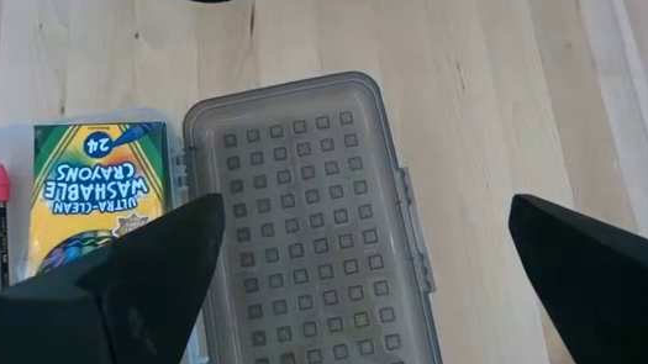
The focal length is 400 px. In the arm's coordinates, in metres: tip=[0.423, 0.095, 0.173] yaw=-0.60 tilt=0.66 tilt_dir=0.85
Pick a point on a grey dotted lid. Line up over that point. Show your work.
Grey dotted lid: at (314, 227)
Going straight down, the gripper lands at: (316, 253)
Error right in the picture ≈ -0.002 m
Error up in the picture ≈ 0.018 m
Picture right, in the arm's axes = (cos(yaw), sin(yaw)) = (cos(-0.60), sin(-0.60)) = (0.825, -0.565)
Picture up, in the arm's axes = (-sin(yaw), cos(yaw)) = (0.565, 0.825)
Move = error right · picture right + error up · picture up = -0.002 · (0.825, -0.565) + 0.018 · (0.565, 0.825) = (0.009, 0.016) m
Goal = tip + move = (0.423, 0.095) + (0.009, 0.016) = (0.432, 0.111) m
Length of the move = √(0.009² + 0.016²) = 0.018 m
Lined up already (within 0.02 m)? 0.018 < 0.02, so yes
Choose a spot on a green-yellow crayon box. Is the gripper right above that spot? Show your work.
Green-yellow crayon box: at (96, 183)
Going straight down, the gripper lands at: (316, 253)
Error right in the picture ≈ -0.130 m
Error up in the picture ≈ 0.036 m
Picture right, in the arm's axes = (cos(yaw), sin(yaw)) = (cos(-0.60), sin(-0.60)) = (0.825, -0.565)
Picture up, in the arm's axes = (-sin(yaw), cos(yaw)) = (0.565, 0.825)
Move = error right · picture right + error up · picture up = -0.130 · (0.825, -0.565) + 0.036 · (0.565, 0.825) = (-0.087, 0.103) m
Goal = tip + move = (0.423, 0.095) + (-0.087, 0.103) = (0.336, 0.198) m
Length of the move = √((-0.087)² + 0.103²) = 0.135 m
Lined up (within 0.02 m)? 0.135 ≥ 0.02, so no
